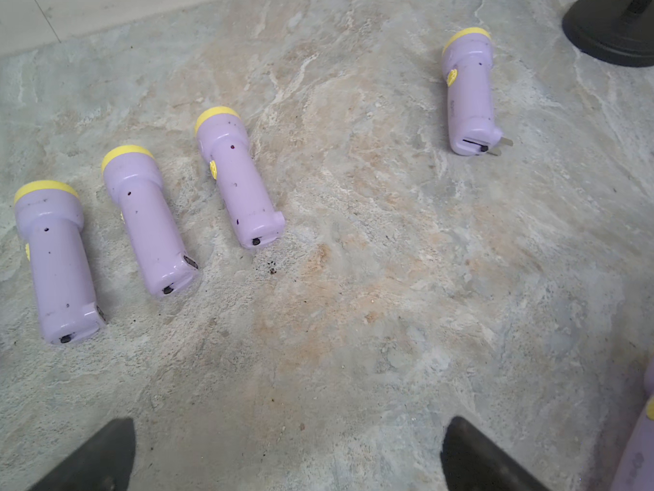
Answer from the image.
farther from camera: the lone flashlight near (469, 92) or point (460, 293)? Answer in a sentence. Of the lone flashlight near (469, 92) and point (460, 293), the more distant from the viewpoint is the lone flashlight near (469, 92).
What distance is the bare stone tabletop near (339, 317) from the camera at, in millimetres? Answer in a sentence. The z-distance from the camera to the bare stone tabletop near (339, 317) is 245 millimetres.
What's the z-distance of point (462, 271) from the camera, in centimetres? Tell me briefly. The camera sees point (462, 271) at a depth of 27.0 centimetres.
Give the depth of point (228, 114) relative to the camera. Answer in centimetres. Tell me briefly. In camera coordinates, point (228, 114) has a depth of 27.1 centimetres.
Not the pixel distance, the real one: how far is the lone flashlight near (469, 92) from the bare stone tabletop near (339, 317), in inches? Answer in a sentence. The straight-line distance between the lone flashlight near (469, 92) and the bare stone tabletop near (339, 317) is 8.9 inches.
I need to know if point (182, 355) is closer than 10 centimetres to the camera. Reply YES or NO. NO
